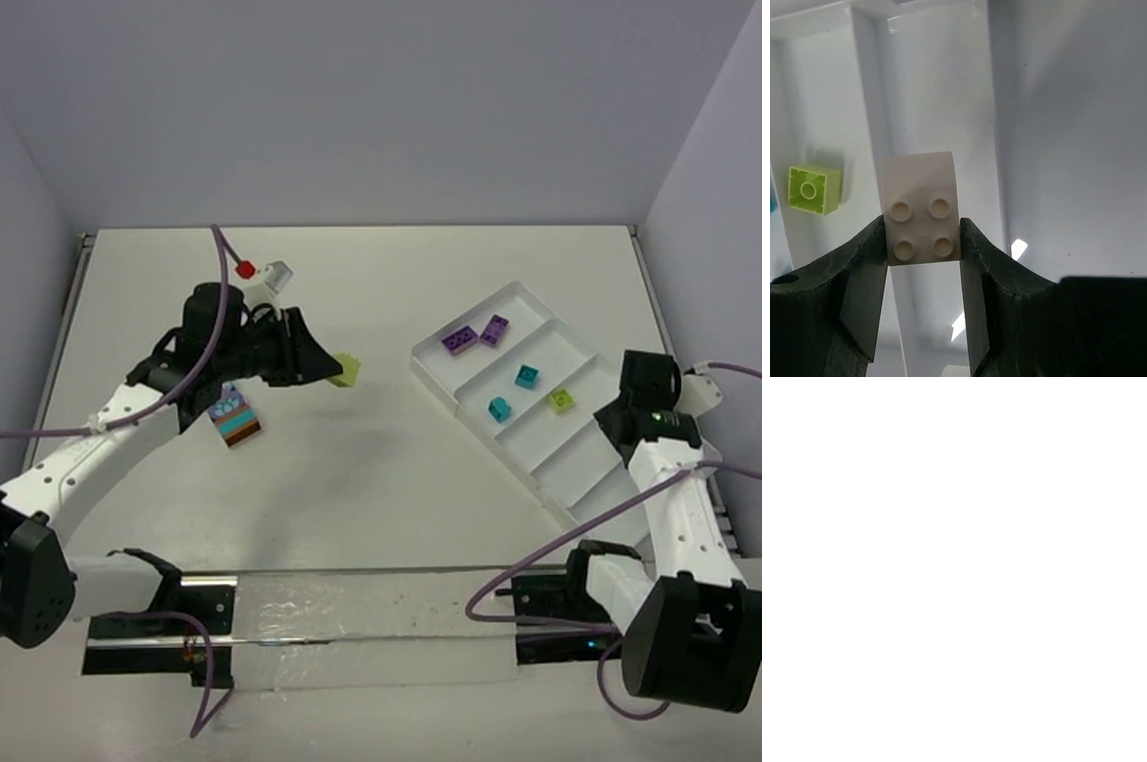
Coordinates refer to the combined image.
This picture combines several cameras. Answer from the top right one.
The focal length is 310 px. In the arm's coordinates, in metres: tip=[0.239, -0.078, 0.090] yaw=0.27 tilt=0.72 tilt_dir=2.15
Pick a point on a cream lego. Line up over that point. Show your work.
Cream lego: at (920, 200)
Spot straight below the gripper: (924, 225)
Offset right in the image ~ 0.002 m
Offset up in the image ~ 0.015 m
Image right, in the arm's axes = (cos(yaw), sin(yaw)) = (cos(0.27), sin(0.27)) = (0.964, 0.267)
Image up, in the arm's axes = (-sin(yaw), cos(yaw)) = (-0.267, 0.964)
Move = offset right * image right + offset up * image up = 0.002 * (0.964, 0.267) + 0.015 * (-0.267, 0.964) = (-0.002, 0.015) m
Target = tip + move = (0.239, -0.078) + (-0.002, 0.015) = (0.237, -0.063) m
Length of the move = sqrt((-0.002)**2 + 0.015**2) = 0.015 m
Lined up before moving (within 0.02 m)? 0.015 < 0.02, so yes
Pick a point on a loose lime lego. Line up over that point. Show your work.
Loose lime lego: at (814, 189)
Spot straight below the gripper: (924, 225)
Offset right in the image ~ -0.101 m
Offset up in the image ~ 0.002 m
Image right, in the arm's axes = (cos(yaw), sin(yaw)) = (cos(0.27), sin(0.27)) = (0.964, 0.267)
Image up, in the arm's axes = (-sin(yaw), cos(yaw)) = (-0.267, 0.964)
Move = offset right * image right + offset up * image up = -0.101 * (0.964, 0.267) + 0.002 * (-0.267, 0.964) = (-0.098, -0.025) m
Target = tip + move = (0.239, -0.078) + (-0.098, -0.025) = (0.141, -0.103) m
Length of the move = sqrt((-0.098)**2 + (-0.025)**2) = 0.101 m
Lined up before moving (within 0.02 m)? 0.101 >= 0.02, so no
